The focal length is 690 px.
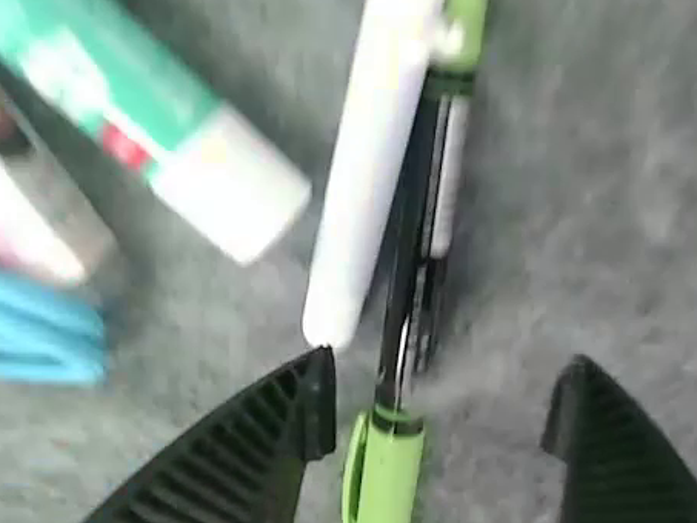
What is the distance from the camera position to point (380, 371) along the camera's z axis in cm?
13.9

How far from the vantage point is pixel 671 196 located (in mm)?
130

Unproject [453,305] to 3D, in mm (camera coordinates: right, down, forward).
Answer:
(22, 9, 142)

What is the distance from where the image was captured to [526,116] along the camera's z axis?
12.7 cm

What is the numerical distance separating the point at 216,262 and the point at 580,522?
0.087m

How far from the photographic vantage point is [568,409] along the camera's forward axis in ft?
0.364

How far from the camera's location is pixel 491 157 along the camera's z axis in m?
0.130

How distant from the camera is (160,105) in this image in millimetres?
115

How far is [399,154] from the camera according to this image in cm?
12.3

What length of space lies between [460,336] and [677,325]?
4.5 cm

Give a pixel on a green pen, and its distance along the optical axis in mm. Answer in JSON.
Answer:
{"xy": [388, 500], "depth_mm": 146}

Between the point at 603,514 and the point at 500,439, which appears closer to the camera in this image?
the point at 603,514

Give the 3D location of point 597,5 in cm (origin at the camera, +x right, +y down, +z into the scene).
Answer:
(4.4, -4.5, 11.9)

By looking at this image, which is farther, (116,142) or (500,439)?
(500,439)

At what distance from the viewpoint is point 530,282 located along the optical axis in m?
0.139

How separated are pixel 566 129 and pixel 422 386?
0.202ft

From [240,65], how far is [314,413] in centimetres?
6.4

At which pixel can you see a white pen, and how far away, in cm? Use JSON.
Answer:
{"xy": [390, 94], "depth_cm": 11.7}

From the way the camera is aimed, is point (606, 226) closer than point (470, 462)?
Yes
